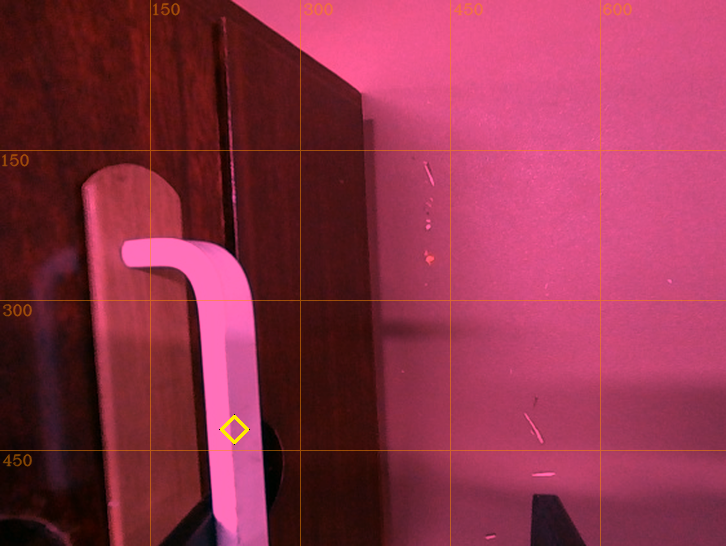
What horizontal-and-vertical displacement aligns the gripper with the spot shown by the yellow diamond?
3.7 cm to the left, then 3.6 cm up
